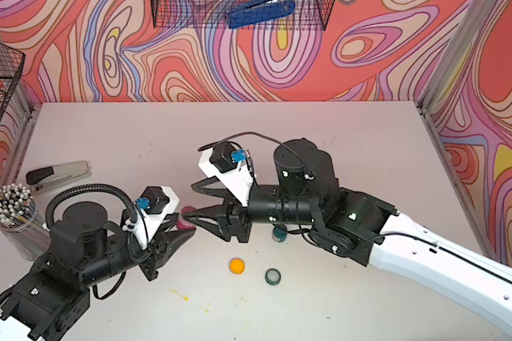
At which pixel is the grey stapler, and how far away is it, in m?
(68, 170), 1.058 m
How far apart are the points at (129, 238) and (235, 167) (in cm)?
18.4
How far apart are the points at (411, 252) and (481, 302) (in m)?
0.08
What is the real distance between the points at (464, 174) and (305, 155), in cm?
79.2
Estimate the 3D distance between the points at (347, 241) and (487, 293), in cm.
14.8
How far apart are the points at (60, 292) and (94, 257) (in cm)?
5.6
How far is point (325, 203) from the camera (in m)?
0.54
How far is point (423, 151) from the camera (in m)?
1.13
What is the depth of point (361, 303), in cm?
87.2
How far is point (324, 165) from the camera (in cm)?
51.6
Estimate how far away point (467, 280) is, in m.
0.45
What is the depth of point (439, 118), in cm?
121.6
